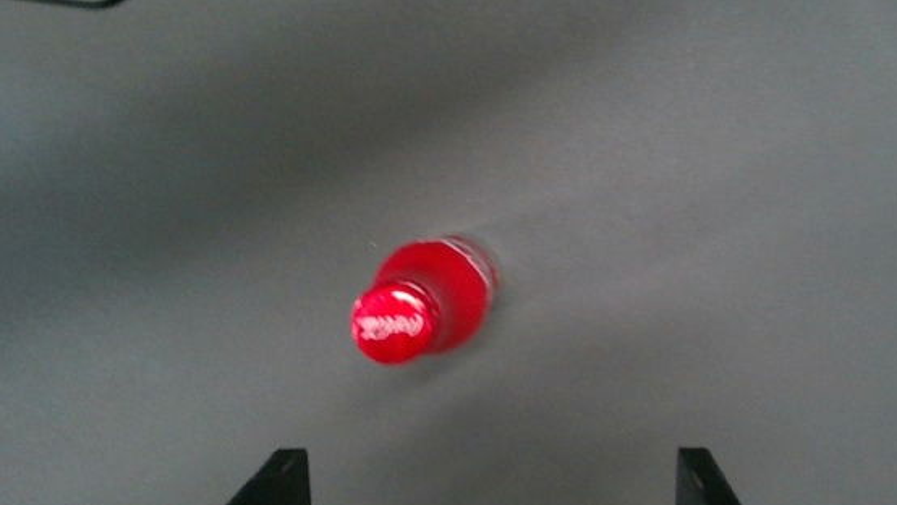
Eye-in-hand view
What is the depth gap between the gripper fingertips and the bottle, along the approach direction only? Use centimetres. 5.1
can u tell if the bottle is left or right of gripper left
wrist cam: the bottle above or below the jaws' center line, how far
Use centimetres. up: 2.7
